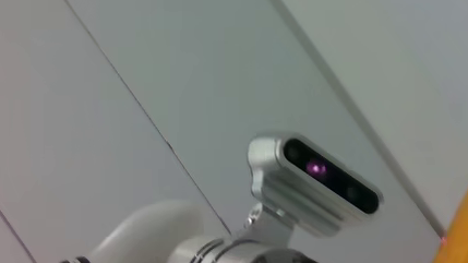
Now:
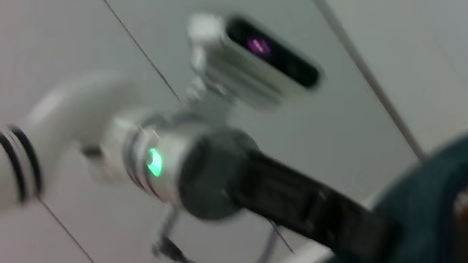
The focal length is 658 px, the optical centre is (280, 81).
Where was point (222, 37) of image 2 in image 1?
[279, 159]
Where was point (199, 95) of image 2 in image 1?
[259, 221]
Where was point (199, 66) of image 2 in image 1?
[258, 190]
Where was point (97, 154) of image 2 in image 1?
out of view
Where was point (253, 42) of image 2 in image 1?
[313, 166]
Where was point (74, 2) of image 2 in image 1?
[145, 155]
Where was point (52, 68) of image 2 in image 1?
[121, 220]
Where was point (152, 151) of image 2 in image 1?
out of view
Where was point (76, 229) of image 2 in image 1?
out of view
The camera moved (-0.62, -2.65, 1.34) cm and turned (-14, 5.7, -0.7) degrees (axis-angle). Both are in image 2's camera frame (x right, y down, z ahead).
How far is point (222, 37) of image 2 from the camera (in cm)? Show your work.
Same point in image 1: (279, 159)
Lens distortion: small
Corrected for the turn = (279, 159) rotated by (14, -5.7, 0.7) degrees = (213, -3)
Disparity in y = -3 − 37 = -40 px
Pixels from centre = -3 − 81 = -84 px
Depth = (focal length × move down − pixels from centre × move ahead) ÷ disparity = (658 × (-2.65) − (-84) × 1.34) ÷ (-40) = (-1743.7 − (-112.56)) ÷ (-40) = -1631.14 ÷ (-40) = 40.8 cm
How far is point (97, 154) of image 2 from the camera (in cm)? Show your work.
Same point in image 1: out of view, so can't triangulate
Depth by eye ≈ 47.4 cm
